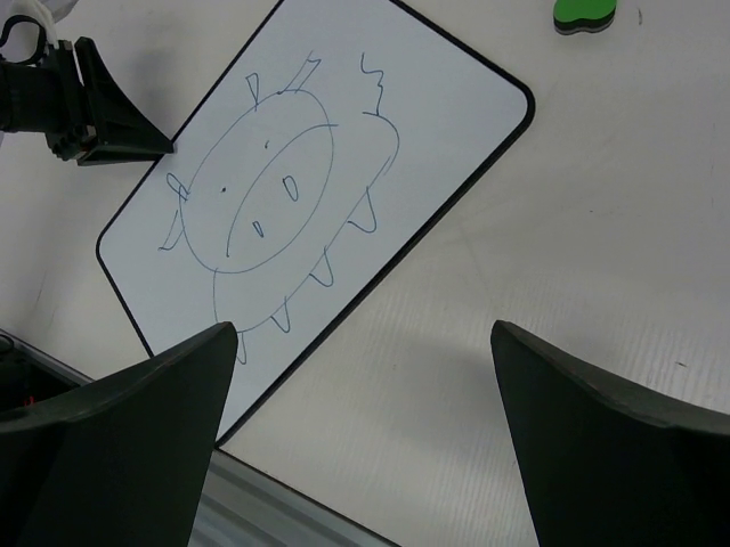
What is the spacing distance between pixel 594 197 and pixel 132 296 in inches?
18.04

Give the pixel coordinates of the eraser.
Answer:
[584,14]

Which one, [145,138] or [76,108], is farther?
[145,138]

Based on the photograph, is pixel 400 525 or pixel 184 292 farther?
pixel 184 292

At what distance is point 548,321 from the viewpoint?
0.308m

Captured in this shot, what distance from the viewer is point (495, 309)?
12.75 inches

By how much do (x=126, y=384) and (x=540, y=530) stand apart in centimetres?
10.4

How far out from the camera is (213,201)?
0.456m

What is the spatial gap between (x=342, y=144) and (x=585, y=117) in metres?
0.198

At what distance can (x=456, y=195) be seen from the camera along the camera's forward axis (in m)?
0.349

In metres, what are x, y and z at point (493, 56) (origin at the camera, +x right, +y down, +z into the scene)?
(0.102, -0.179, 0.355)

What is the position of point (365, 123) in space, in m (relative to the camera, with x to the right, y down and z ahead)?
(-0.001, -0.139, 0.394)

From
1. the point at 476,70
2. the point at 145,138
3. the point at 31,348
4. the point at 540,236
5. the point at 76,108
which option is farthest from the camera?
the point at 31,348

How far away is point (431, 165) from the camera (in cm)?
36.2

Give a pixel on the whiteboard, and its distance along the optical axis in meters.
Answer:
[342, 148], 0.400 meters

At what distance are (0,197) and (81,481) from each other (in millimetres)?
766

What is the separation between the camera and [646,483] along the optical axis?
0.226ft

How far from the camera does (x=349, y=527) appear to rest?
1.122 feet

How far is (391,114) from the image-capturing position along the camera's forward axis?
38.4 centimetres
